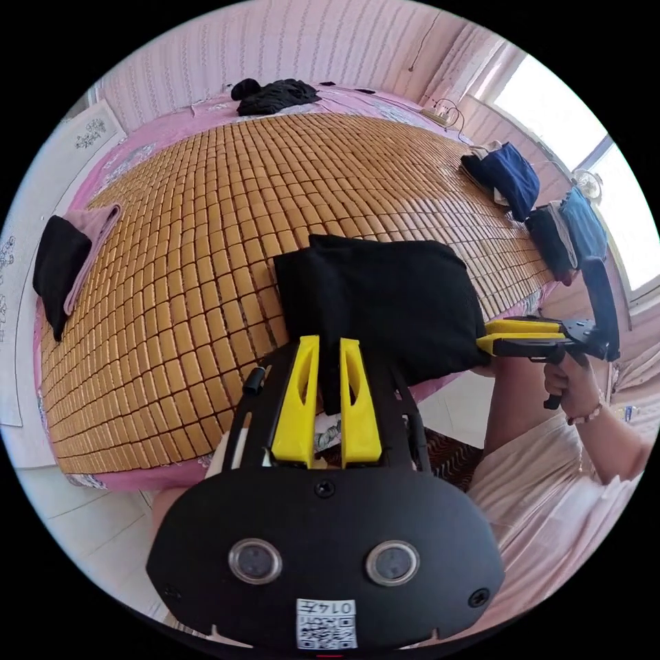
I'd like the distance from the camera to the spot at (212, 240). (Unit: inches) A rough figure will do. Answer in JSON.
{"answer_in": 9}

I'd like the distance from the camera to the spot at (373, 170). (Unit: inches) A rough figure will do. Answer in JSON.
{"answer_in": 13}

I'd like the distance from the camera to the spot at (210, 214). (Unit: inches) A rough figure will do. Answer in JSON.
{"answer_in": 9}

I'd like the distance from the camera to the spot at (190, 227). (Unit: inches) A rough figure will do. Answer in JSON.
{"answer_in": 9}

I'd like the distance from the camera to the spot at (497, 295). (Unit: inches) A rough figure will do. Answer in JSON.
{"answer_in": 11}

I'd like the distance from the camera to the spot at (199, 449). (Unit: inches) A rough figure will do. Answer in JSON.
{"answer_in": 7}

